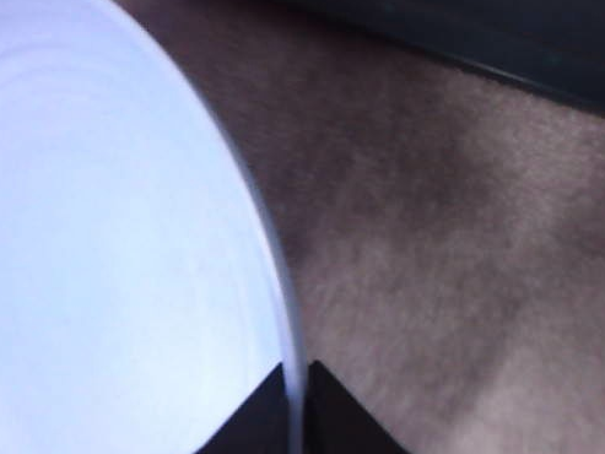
Between the surface at x=371, y=57 and the surface at x=237, y=160, the one lying at greater depth is the surface at x=371, y=57.
The surface at x=419, y=421 appears at a camera distance of 17 centimeters.
Along the camera's viewing axis, the plate at x=79, y=261 is 16 centimeters out.
Along the camera's viewing axis, the counter at x=447, y=285 is 16 centimeters out.
From where the picture was taken, the surface at x=90, y=275 is about 16 centimeters away.
The surface at x=79, y=211 is at a depth of 16 centimeters.
The estimated distance from the surface at x=237, y=160 to the counter at x=447, y=285 is 9 centimeters.
In camera coordinates, the surface at x=323, y=64 has a depth of 18 centimeters.
